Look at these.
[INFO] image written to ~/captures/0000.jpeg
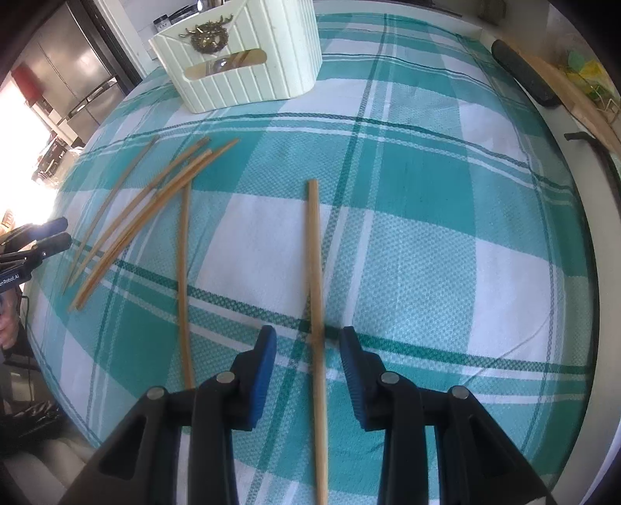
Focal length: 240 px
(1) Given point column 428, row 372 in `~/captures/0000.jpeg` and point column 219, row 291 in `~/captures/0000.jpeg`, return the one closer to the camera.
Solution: Point column 428, row 372 in `~/captures/0000.jpeg`
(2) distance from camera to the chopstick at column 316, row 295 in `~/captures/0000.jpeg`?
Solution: 13.3 centimetres
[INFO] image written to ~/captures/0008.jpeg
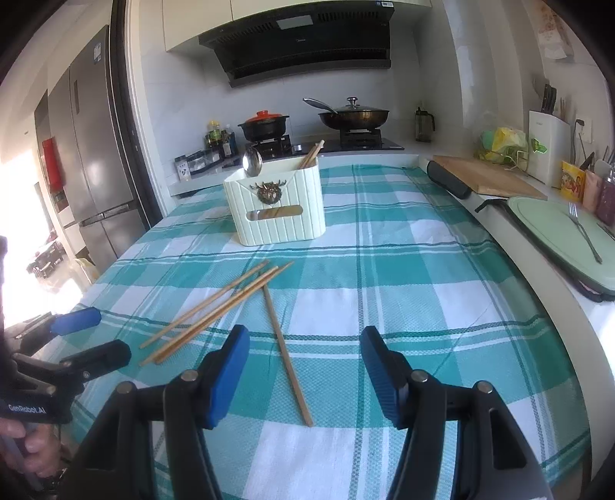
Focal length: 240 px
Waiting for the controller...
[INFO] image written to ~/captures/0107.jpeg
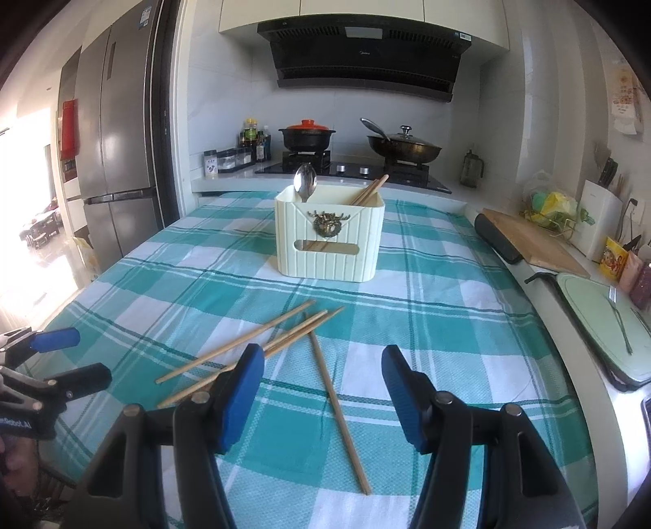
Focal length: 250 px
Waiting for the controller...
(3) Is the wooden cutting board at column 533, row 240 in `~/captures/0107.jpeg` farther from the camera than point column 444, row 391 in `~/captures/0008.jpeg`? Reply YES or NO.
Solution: YES
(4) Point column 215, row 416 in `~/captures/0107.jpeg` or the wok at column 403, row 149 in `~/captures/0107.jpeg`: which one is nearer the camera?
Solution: Point column 215, row 416 in `~/captures/0107.jpeg`
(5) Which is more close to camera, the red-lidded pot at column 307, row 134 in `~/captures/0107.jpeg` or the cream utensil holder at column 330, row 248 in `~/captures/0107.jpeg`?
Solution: The cream utensil holder
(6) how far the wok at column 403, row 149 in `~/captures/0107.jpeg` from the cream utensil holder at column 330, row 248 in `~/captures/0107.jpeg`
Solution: 69.9 centimetres
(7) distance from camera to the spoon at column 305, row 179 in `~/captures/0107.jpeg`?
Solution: 41.8 centimetres
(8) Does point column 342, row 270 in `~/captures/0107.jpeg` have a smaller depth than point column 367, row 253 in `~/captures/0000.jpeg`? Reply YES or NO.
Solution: NO
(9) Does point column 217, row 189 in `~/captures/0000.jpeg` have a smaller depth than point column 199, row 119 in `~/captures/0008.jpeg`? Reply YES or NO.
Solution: YES
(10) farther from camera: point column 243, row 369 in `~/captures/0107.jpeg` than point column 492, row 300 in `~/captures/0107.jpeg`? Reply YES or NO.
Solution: NO
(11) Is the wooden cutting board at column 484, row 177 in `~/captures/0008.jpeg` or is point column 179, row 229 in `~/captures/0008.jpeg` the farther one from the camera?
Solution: Point column 179, row 229 in `~/captures/0008.jpeg`
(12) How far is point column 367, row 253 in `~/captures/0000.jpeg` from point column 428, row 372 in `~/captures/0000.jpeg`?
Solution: 7.8 centimetres
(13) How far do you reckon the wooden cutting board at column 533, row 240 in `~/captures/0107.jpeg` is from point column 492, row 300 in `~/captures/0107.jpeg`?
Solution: 24.6 centimetres
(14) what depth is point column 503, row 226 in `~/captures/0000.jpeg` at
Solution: 12.6 centimetres
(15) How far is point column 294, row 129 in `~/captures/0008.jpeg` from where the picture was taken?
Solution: 120.0 centimetres
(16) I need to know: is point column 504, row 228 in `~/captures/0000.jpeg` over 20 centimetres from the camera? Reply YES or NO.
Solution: NO
